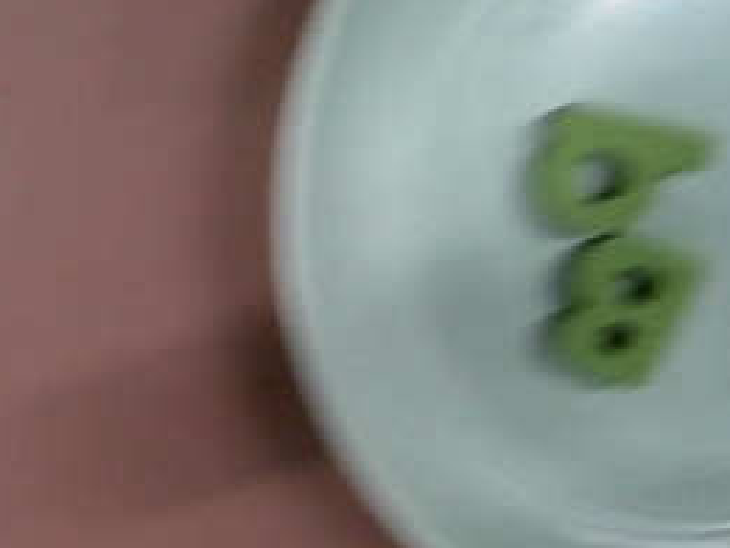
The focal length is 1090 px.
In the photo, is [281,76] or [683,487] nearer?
[281,76]

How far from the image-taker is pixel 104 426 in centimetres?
23.8

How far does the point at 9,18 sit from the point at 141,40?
0.090ft

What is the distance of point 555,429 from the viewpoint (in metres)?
0.251

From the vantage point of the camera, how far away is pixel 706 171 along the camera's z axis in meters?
0.248

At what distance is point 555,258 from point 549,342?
18 mm

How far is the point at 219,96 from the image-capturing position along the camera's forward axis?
0.759 feet

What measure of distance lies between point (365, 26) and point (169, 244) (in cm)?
6.1

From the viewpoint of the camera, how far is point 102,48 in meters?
0.226

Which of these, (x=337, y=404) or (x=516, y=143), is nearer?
(x=337, y=404)

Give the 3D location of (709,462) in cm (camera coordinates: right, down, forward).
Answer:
(7.7, 4.4, 25.9)

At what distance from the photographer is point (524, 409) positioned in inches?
9.79

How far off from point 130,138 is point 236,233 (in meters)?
0.031

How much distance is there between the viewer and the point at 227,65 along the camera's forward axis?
0.757ft

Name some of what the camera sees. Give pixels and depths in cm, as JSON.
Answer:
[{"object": "green plate", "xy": [392, 404], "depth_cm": 23.3}]

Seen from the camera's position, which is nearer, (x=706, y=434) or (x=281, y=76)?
(x=281, y=76)

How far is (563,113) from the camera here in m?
0.237

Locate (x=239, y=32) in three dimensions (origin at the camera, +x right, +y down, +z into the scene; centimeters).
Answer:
(-2.7, -5.0, 23.0)
